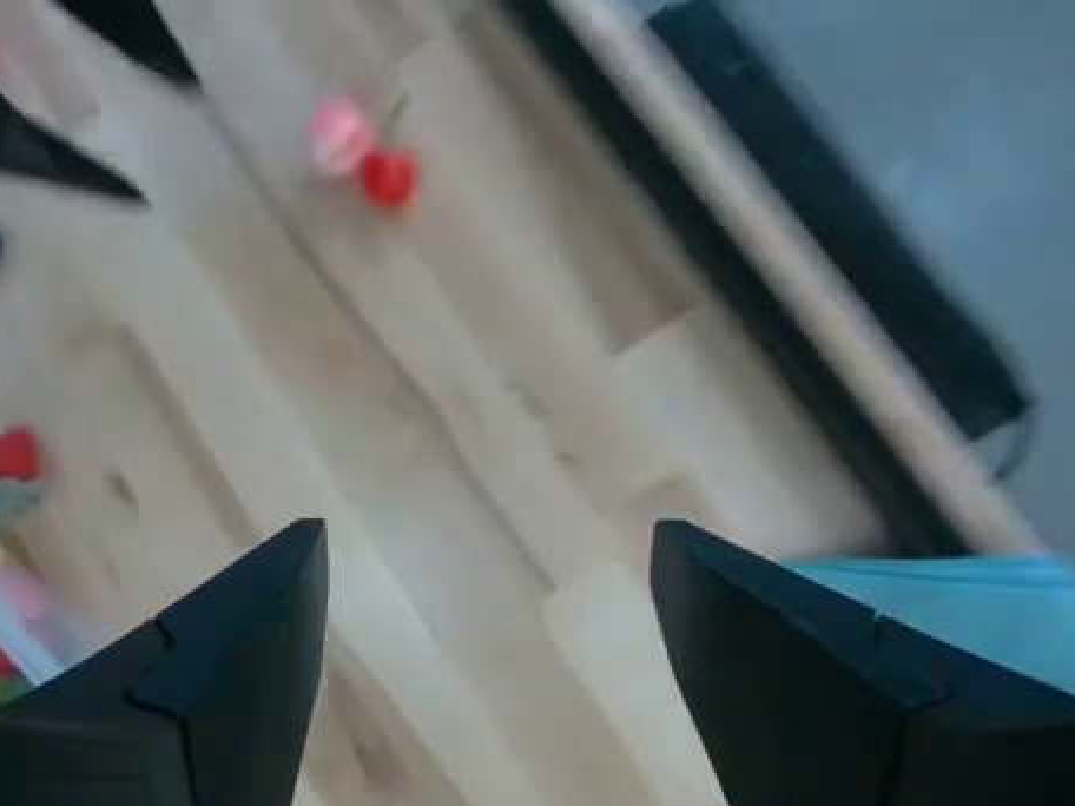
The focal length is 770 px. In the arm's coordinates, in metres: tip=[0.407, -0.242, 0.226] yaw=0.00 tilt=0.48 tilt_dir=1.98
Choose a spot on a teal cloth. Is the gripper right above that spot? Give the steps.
Teal cloth: at (1010, 609)
Spot straight below the gripper: (571, 502)
Offset right in the picture ≈ 0.163 m
Offset up in the picture ≈ -0.038 m
Picture right, in the arm's axes = (cos(yaw), sin(yaw)) = (cos(0.00), sin(0.00)) = (1.000, 0.000)
Picture up, in the arm's axes = (-sin(yaw), cos(yaw)) = (0.000, 1.000)
Move = offset right × picture right + offset up × picture up = 0.163 × (1.000, 0.000) + (-0.038) × (0.000, 1.000) = (0.163, -0.038) m
Goal = tip + move = (0.407, -0.242) + (0.163, -0.038) = (0.570, -0.280) m
Length of the move = √(0.163² + (-0.038)²) = 0.167 m
Lined up (within 0.02 m)? 0.167 ≥ 0.02, so no
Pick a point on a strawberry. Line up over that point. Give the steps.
Strawberry: at (3, 458)
Spot straight below the gripper: (571, 502)
Offset right in the picture ≈ -0.262 m
Offset up in the picture ≈ 0.020 m
Picture right, in the arm's axes = (cos(yaw), sin(yaw)) = (cos(0.00), sin(0.00)) = (1.000, 0.000)
Picture up, in the arm's axes = (-sin(yaw), cos(yaw)) = (0.000, 1.000)
Move = offset right × picture right + offset up × picture up = -0.262 × (1.000, 0.000) + 0.020 × (0.000, 1.000) = (-0.262, 0.020) m
Goal = tip + move = (0.407, -0.242) + (-0.262, 0.020) = (0.145, -0.222) m
Length of the move = √((-0.262)² + 0.020²) = 0.263 m
Lined up already (within 0.02 m)? 0.263 ≥ 0.02, so no
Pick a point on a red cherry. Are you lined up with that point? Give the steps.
Red cherry: at (390, 166)
Spot straight below the gripper: (571, 502)
Offset right in the picture ≈ -0.076 m
Offset up in the picture ≈ 0.148 m
Picture right, in the arm's axes = (cos(yaw), sin(yaw)) = (cos(0.00), sin(0.00)) = (1.000, 0.000)
Picture up, in the arm's axes = (-sin(yaw), cos(yaw)) = (0.000, 1.000)
Move = offset right × picture right + offset up × picture up = -0.076 × (1.000, 0.000) + 0.148 × (0.000, 1.000) = (-0.076, 0.148) m
Goal = tip + move = (0.407, -0.242) + (-0.076, 0.148) = (0.331, -0.094) m
Length of the move = √((-0.076)² + 0.148²) = 0.166 m
Lined up (within 0.02 m)? 0.166 ≥ 0.02, so no
